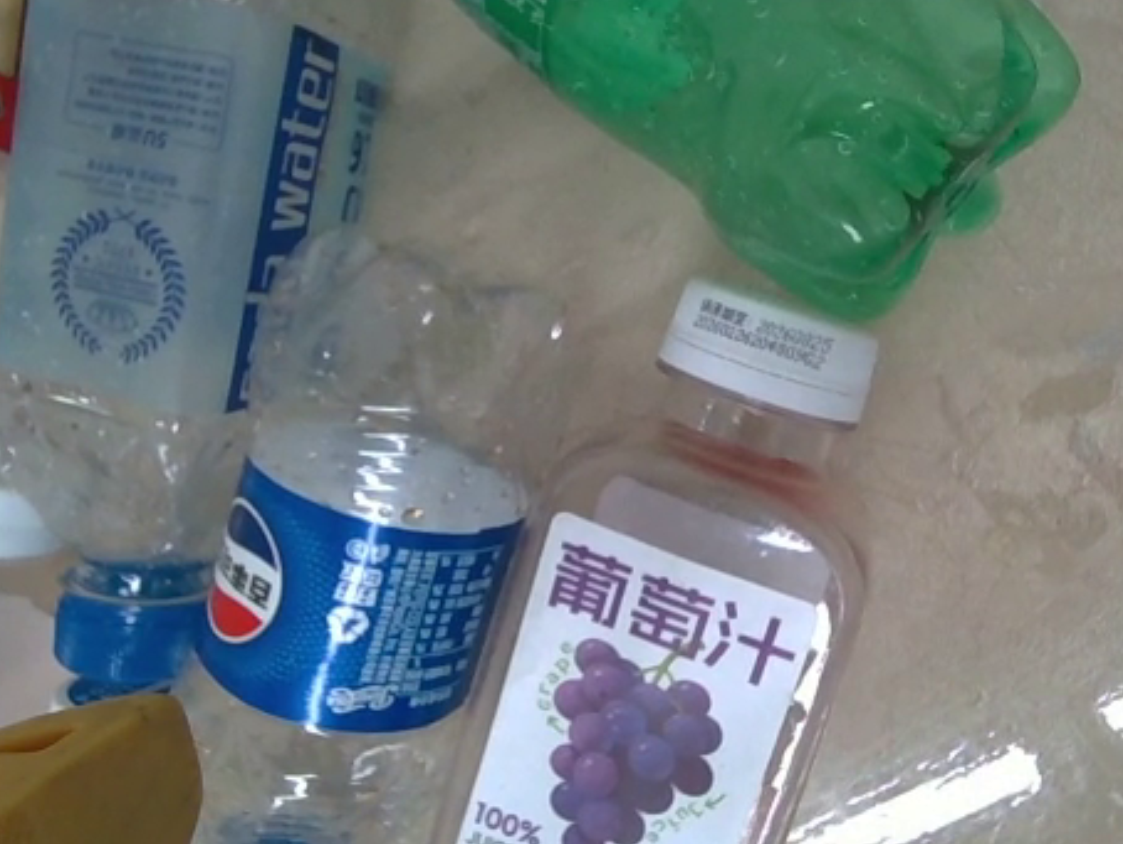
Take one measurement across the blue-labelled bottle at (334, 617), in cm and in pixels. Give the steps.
Real size ≈ 5.1 cm
Endpoints: (213, 590), (479, 649)
Size in pixels = √((479 - 213)² + (649 - 590)²) = 272 px
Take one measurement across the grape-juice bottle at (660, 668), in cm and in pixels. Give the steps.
Real size ≈ 6.3 cm
Endpoints: (504, 616), (821, 722)
Size in pixels = √((821 - 504)² + (722 - 616)²) = 334 px
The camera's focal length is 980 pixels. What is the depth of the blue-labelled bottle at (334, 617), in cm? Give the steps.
Depth = focal length × real size / size in pixels = 980 × 5.1 / 272 = 18.4 cm
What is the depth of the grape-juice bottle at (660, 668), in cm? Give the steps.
Depth = focal length × real size / size in pixels = 980 × 6.3 / 334 = 18.5 cm
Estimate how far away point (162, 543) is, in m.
0.199
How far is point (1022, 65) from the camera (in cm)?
14.1
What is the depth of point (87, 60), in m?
0.180
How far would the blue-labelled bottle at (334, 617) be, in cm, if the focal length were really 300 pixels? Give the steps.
Depth = focal length × real size / size in pixels = 300 × 5.1 / 272 = 5.6 cm
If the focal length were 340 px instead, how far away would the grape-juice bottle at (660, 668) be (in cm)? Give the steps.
Depth = focal length × real size / size in pixels = 340 × 6.3 / 334 = 6.4 cm
